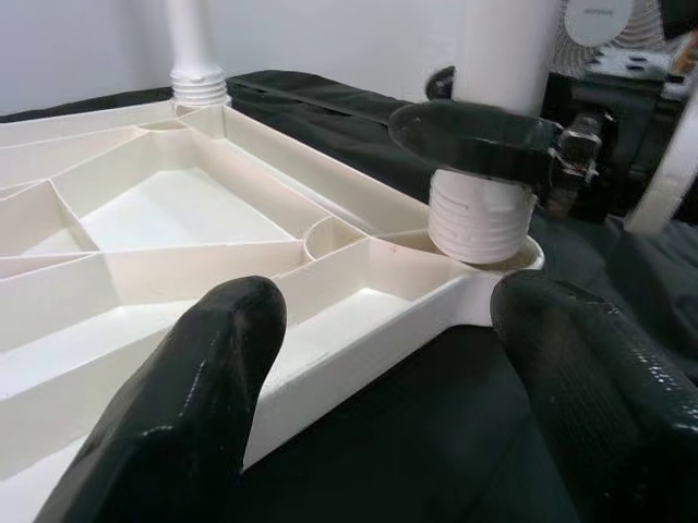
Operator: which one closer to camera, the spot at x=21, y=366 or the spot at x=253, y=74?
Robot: the spot at x=21, y=366
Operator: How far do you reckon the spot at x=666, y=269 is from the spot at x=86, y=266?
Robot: around 32.9 centimetres
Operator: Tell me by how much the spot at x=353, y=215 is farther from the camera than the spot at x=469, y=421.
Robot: around 11.4 centimetres
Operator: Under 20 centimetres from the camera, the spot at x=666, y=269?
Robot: no
